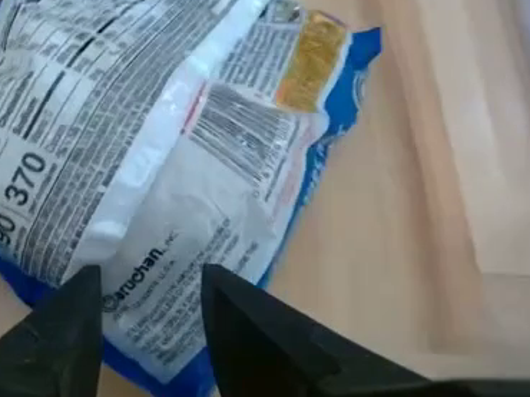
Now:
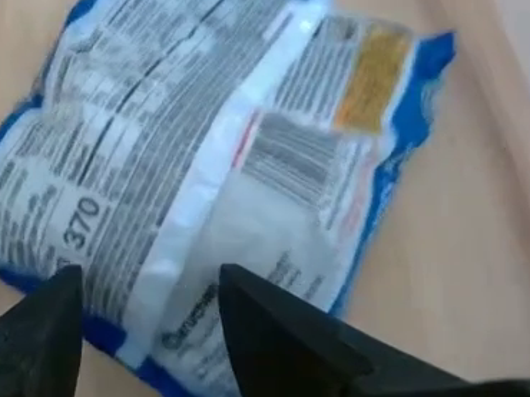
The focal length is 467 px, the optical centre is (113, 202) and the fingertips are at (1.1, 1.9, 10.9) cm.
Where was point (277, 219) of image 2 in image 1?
[220, 187]
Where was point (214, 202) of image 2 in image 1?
[161, 166]
